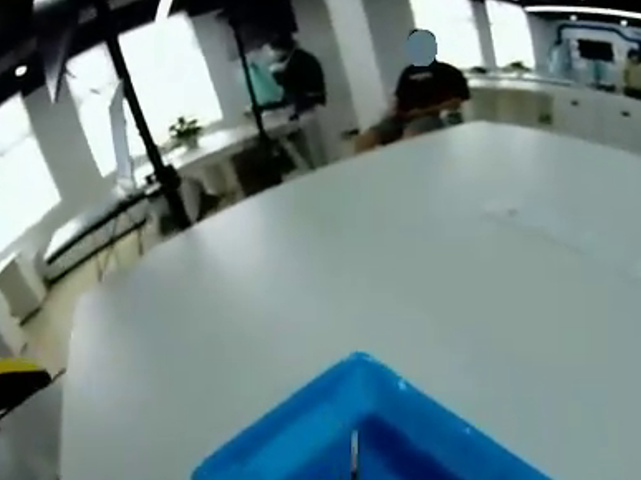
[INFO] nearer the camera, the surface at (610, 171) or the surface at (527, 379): surface at (527, 379)
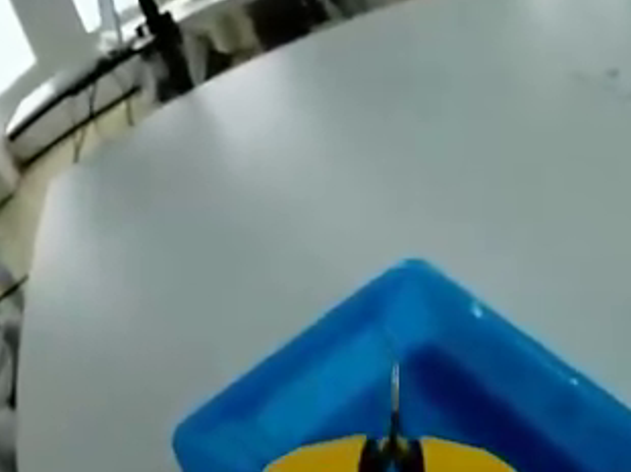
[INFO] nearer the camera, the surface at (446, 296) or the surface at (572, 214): surface at (446, 296)
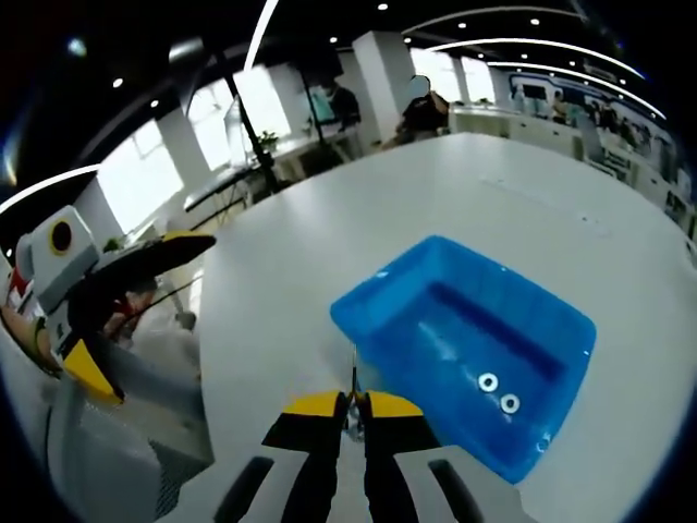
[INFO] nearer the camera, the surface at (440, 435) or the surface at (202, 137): surface at (440, 435)
